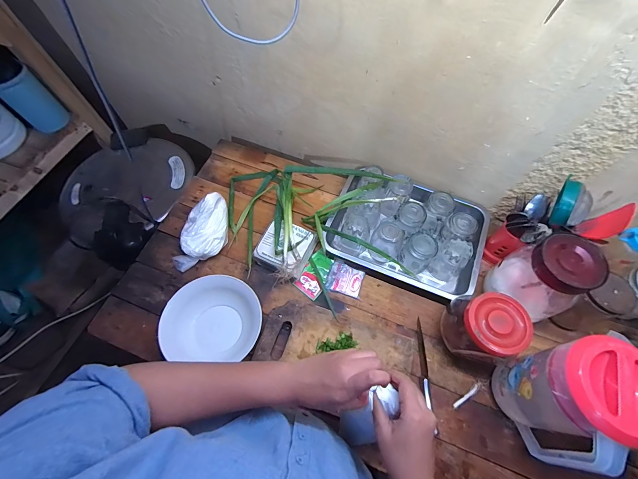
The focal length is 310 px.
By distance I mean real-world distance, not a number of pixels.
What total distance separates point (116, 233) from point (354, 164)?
63.0cm

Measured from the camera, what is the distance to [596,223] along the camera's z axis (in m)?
0.574

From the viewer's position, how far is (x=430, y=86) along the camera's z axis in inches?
21.86

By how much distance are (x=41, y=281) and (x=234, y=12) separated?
130.1 centimetres

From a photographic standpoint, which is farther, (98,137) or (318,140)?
(98,137)

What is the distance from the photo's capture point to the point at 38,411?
0.281 metres

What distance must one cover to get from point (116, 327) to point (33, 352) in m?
0.868

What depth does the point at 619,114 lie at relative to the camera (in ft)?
1.544

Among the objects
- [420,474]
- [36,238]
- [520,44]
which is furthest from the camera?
[36,238]

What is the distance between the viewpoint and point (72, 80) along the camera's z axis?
0.927m

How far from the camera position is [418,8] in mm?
460

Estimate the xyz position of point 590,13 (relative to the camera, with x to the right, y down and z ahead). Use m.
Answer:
(0.346, -0.287, 0.389)

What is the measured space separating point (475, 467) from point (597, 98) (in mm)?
636

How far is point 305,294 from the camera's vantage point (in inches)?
26.62

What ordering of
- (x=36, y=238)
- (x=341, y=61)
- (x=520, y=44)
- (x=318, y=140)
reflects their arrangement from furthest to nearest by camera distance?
1. (x=36, y=238)
2. (x=318, y=140)
3. (x=341, y=61)
4. (x=520, y=44)

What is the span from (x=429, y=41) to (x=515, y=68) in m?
0.139

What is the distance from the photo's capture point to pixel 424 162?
705 millimetres

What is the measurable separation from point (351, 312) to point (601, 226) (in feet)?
1.634

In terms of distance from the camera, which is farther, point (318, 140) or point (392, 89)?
point (318, 140)

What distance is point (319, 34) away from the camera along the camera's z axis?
56.0 centimetres

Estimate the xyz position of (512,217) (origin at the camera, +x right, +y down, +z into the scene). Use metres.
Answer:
(0.381, -0.044, 0.602)

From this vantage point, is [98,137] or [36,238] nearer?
[98,137]

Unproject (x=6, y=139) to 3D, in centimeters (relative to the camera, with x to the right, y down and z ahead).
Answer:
(-93.8, -29.9, 91.9)
